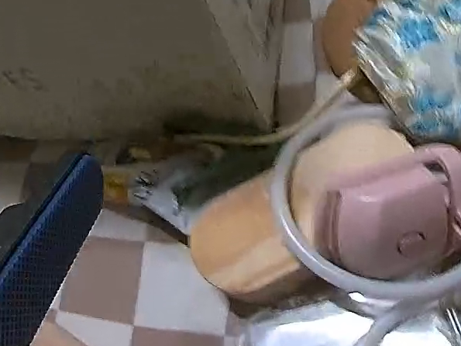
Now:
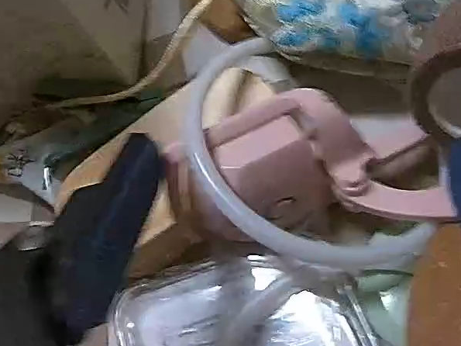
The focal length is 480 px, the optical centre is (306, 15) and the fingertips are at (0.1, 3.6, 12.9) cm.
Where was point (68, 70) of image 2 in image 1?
[210, 109]
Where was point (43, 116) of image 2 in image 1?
[177, 147]
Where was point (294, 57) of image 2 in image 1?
[421, 139]
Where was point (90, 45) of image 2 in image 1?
[242, 90]
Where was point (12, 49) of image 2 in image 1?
[164, 83]
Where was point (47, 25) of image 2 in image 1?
[209, 69]
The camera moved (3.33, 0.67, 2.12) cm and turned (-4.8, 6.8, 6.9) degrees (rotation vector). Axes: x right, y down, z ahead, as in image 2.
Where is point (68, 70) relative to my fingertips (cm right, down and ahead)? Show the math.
Same point in image 1: (210, 109)
Lens distortion: too large to triangulate
Depth ≈ 16.3 cm
Right of the camera ≈ -8.9 cm
Down from the camera ≈ 2.1 cm
From the fingertips = (right, down, depth) - fingertips = (-8.9, 2.1, 16.3) - (0.1, 3.6, 12.9) = (-9.0, -1.5, 3.4) cm
Between the fingers? no
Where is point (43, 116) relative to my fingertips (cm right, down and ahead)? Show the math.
Same point in image 1: (177, 147)
Lens distortion: too large to triangulate
Depth ≈ 16.2 cm
Right of the camera ≈ -10.1 cm
Down from the camera ≈ 3.9 cm
From the fingertips = (right, down, depth) - fingertips = (-10.1, 3.9, 16.2) - (0.1, 3.6, 12.9) = (-10.2, 0.3, 3.3) cm
Between the fingers? no
